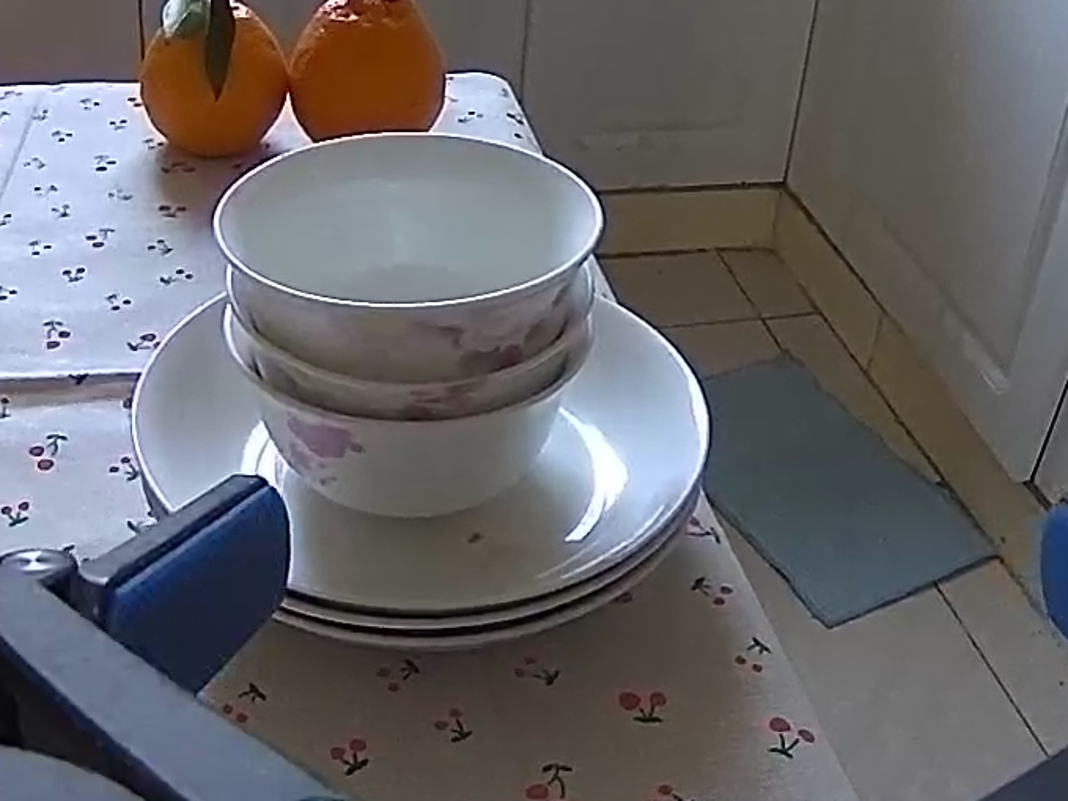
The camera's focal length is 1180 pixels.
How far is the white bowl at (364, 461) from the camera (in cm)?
34.1
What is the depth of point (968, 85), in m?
1.180
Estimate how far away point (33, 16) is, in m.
1.193
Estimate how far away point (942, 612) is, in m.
1.090
